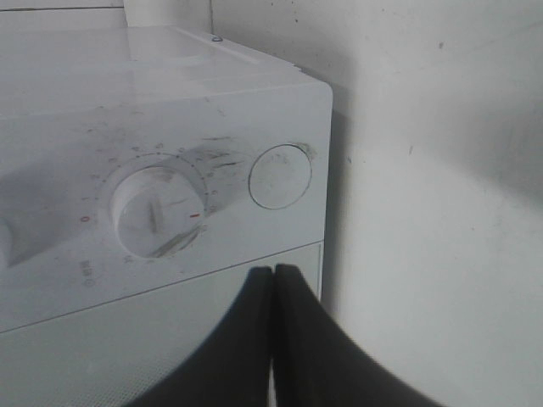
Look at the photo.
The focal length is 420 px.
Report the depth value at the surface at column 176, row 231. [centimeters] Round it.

Close to 18 cm.

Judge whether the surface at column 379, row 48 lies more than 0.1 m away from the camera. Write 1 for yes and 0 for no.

1

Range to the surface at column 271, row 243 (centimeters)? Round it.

Somewhere near 23 cm.

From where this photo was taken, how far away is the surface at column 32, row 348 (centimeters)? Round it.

Approximately 19 cm.

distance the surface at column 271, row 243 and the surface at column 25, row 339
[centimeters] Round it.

About 12 cm.

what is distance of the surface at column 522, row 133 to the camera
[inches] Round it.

It's 6 in away.

